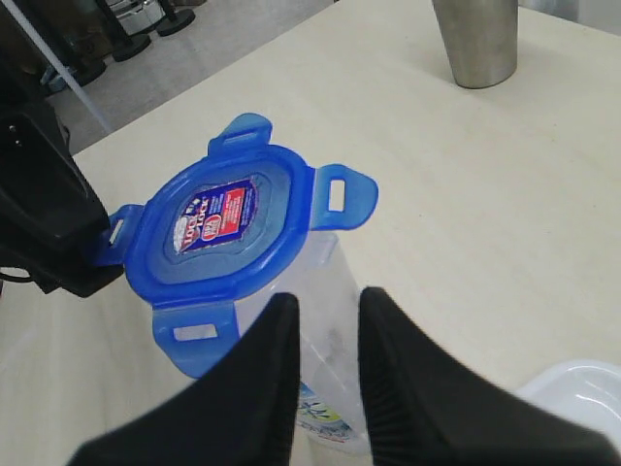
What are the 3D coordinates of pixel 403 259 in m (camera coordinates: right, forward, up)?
(0.073, 0.375, -0.036)

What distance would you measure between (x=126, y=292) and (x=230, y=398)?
441mm

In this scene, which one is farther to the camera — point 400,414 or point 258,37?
point 258,37

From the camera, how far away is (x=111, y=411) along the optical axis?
1.249 feet

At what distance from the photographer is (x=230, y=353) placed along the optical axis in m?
0.084

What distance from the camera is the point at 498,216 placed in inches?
14.55

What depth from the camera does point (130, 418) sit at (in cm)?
36.9

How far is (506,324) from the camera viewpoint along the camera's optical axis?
1.017 ft

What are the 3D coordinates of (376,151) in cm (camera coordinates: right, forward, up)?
(6.7, 47.7, 6.2)

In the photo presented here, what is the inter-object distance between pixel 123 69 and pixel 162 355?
3.029 metres

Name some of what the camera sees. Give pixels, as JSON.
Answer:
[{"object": "lid", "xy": [228, 228]}]

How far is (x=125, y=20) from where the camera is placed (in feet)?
9.901

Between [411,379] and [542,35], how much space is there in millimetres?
530

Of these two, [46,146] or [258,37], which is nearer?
[46,146]

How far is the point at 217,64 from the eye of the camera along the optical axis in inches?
101.00

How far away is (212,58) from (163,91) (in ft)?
1.060

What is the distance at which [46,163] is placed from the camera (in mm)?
197

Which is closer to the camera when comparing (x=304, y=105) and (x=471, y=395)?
(x=471, y=395)
